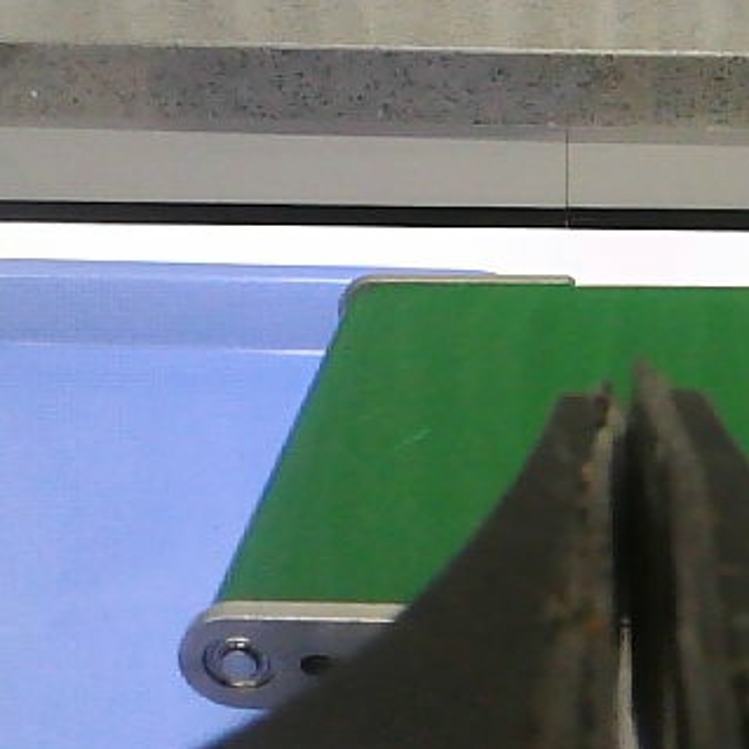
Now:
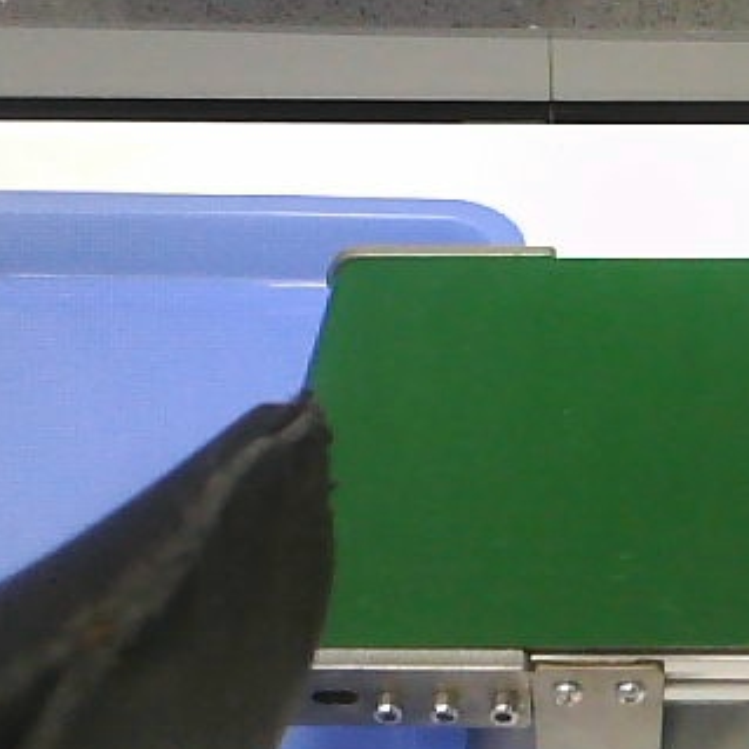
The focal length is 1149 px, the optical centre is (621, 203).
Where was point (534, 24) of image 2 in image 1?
[552, 121]
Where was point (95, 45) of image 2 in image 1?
[119, 145]
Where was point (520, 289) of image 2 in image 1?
[537, 310]
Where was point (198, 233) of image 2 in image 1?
[206, 298]
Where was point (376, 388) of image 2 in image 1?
[385, 388]
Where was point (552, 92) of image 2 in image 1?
[569, 199]
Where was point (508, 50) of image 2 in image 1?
[526, 151]
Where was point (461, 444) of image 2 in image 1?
[473, 435]
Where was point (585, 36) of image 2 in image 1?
[603, 136]
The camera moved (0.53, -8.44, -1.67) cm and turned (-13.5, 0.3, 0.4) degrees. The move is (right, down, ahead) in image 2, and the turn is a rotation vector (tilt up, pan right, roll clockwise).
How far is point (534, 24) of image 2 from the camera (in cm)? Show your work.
In image 1: (552, 121)
Lens distortion: small
Corrected for the turn = (552, 121) rotated by (13.5, -0.3, -0.4) degrees = (541, -161)
Parallax in y = -161 − 24 = -185 px
Pixels from centre = -161 − 203 = -364 px
Depth = (focal length × move down − pixels from centre × move ahead) ÷ parallax = (1149 × (-8.44) − (-364) × (-1.67)) ÷ (-185) = (-9697.56 − 607.88) ÷ (-185) = -10305.44 ÷ (-185) = 55.7 cm
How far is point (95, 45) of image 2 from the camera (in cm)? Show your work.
In image 1: (119, 145)
Lens distortion: small
Corrected for the turn = (119, 145) rotated by (13.5, -0.3, -0.4) degrees = (90, -132)
Parallax in y = -132 − 45 = -177 px
Pixels from centre = -132 − 203 = -335 px
Depth = (focal length × move down − pixels from centre × move ahead) ÷ parallax = (1149 × (-8.44) − (-335) × (-1.67)) ÷ (-177) = (-9697.56 − 559.45) ÷ (-177) = -10257.01 ÷ (-177) = 57.9 cm
